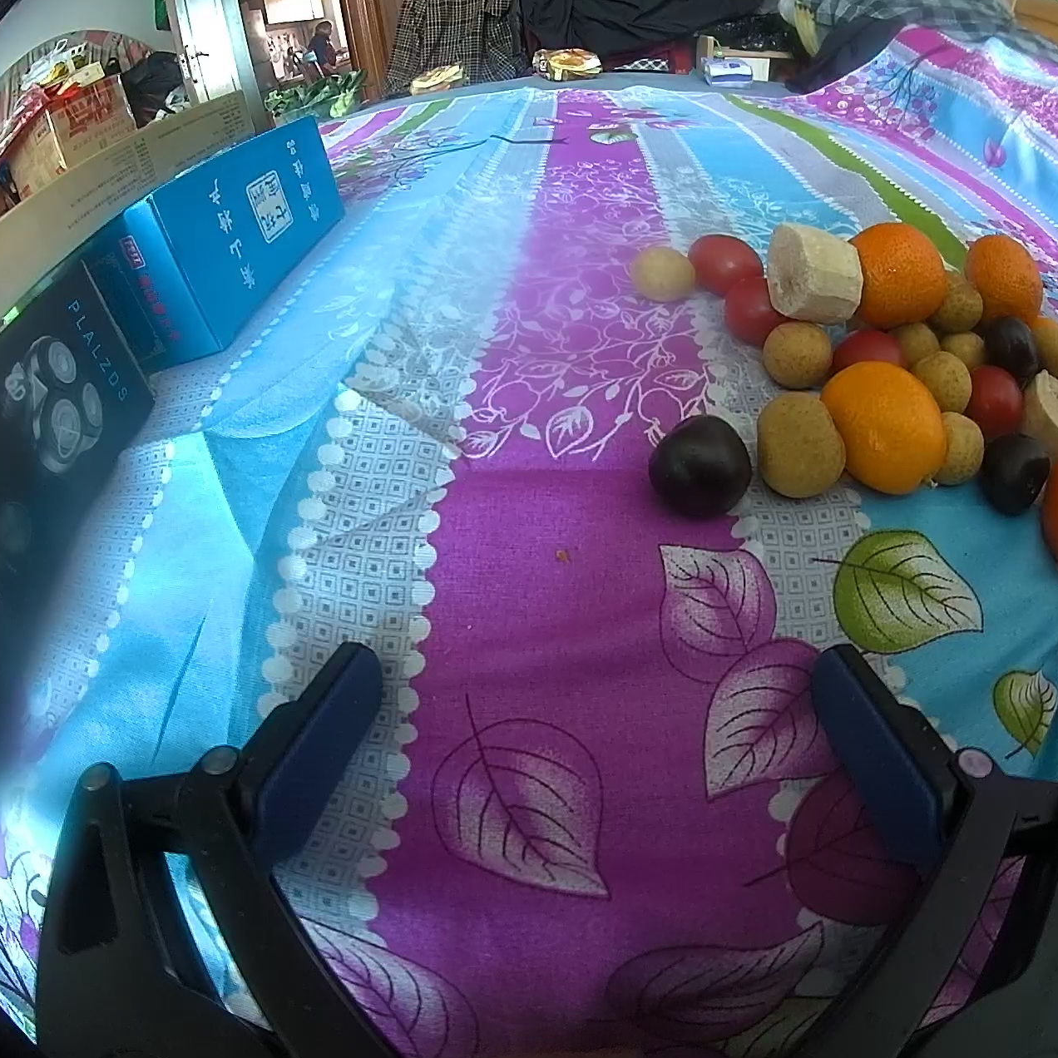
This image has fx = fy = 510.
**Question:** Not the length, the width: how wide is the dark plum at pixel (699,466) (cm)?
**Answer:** ~2.5 centimetres

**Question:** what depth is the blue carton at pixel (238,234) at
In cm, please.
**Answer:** ~17.6 centimetres

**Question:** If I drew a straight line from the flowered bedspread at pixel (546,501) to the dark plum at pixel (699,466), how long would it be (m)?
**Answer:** ~0.039 metres

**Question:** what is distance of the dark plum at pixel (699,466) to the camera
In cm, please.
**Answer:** ~11.7 centimetres

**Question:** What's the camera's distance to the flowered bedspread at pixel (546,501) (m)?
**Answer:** ~0.128 metres

